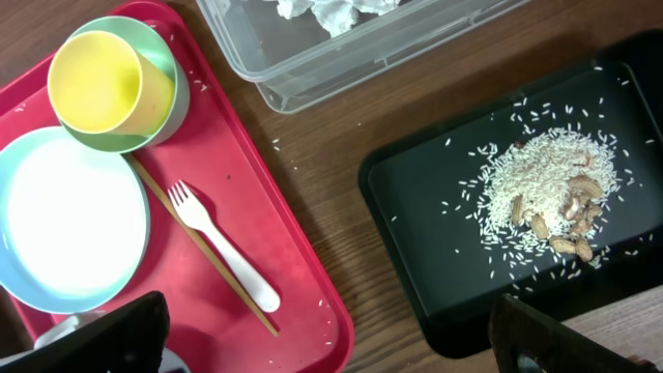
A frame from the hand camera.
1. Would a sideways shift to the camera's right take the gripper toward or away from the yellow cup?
away from
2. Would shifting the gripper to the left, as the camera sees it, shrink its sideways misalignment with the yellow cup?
yes
